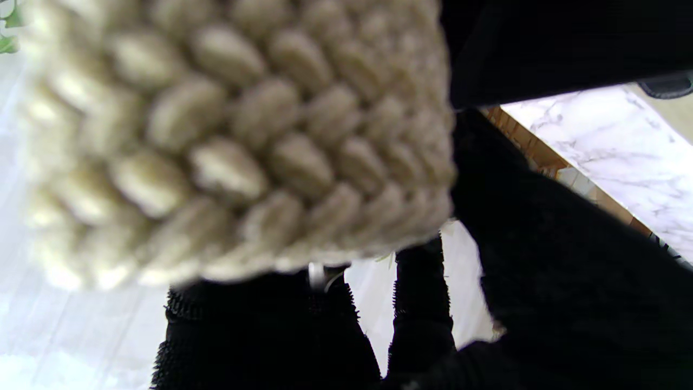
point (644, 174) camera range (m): 0.399
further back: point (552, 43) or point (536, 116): point (536, 116)
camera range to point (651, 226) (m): 0.540
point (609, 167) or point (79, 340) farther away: point (609, 167)
